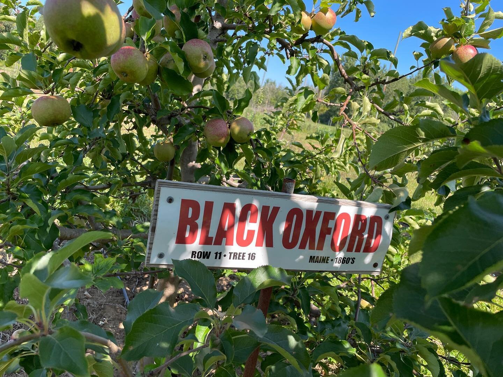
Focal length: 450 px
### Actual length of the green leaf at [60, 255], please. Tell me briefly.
Looks like 8.8 cm.

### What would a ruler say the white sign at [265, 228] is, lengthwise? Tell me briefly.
around 33.2 cm

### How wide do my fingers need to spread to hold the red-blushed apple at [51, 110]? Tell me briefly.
Somewhere near 7.5 cm.

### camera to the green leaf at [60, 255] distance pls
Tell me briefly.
Estimated at 41.2 cm.

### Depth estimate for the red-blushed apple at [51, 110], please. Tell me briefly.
About 86.0 cm.

